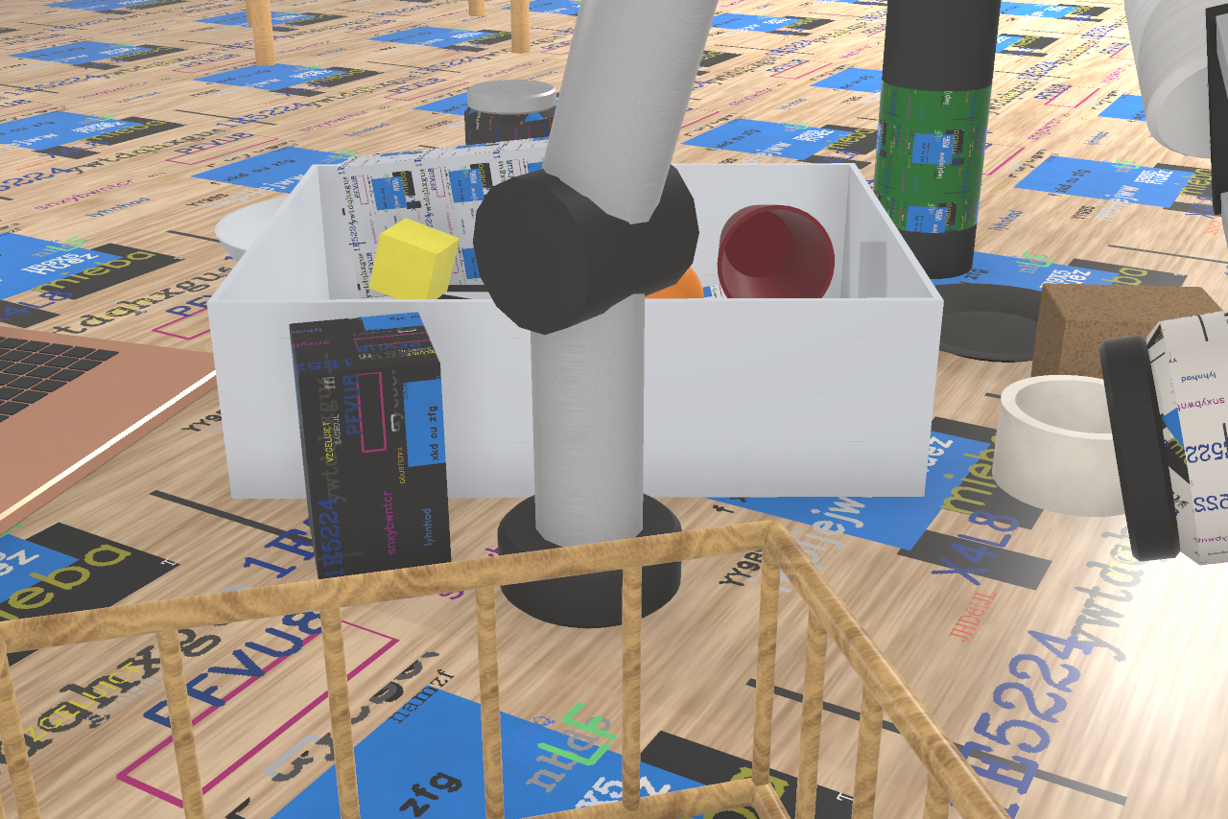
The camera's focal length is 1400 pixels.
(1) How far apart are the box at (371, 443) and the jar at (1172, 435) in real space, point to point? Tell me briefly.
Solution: Looks like 391 mm.
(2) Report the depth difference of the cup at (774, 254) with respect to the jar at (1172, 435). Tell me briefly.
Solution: by 560 mm
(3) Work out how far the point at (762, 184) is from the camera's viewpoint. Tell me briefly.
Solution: Maybe 1038 mm.
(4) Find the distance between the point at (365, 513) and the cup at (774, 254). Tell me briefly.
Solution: Straight line: 407 mm.
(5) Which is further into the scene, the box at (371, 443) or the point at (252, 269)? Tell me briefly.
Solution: the point at (252, 269)
